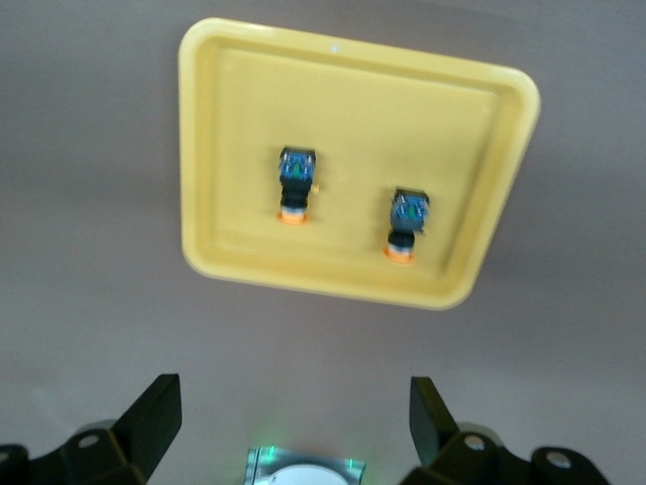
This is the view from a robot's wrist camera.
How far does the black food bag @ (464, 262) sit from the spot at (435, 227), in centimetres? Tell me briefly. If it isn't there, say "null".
null
What is the depth value of the tray @ (203, 153), in centimetres? Answer in a sentence. If it isn't there, say "null".
Seen from the camera, the tray @ (203, 153) lies at a depth of 40.5 cm.
